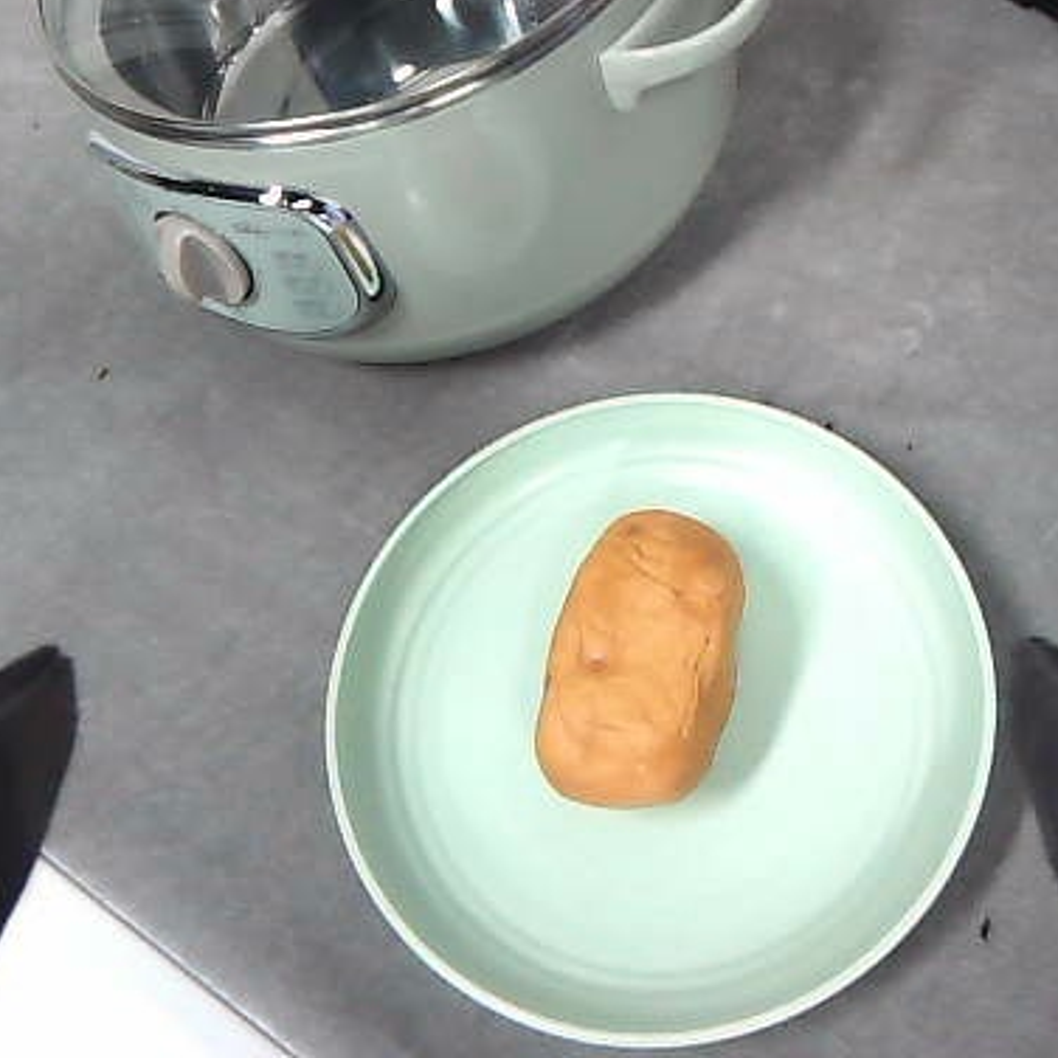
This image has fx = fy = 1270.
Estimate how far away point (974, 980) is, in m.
0.337
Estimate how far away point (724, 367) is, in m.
0.465
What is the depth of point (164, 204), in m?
0.419
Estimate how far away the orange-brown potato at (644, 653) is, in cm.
36.2
